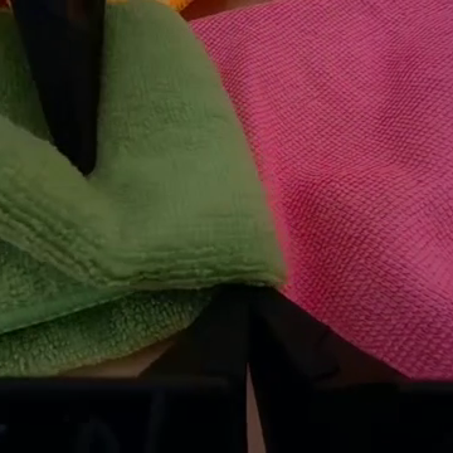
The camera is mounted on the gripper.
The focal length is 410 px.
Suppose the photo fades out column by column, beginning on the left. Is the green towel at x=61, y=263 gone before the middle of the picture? Yes.
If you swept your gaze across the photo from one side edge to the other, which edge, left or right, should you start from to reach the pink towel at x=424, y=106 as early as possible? Right.
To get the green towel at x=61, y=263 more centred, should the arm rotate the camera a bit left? Yes.
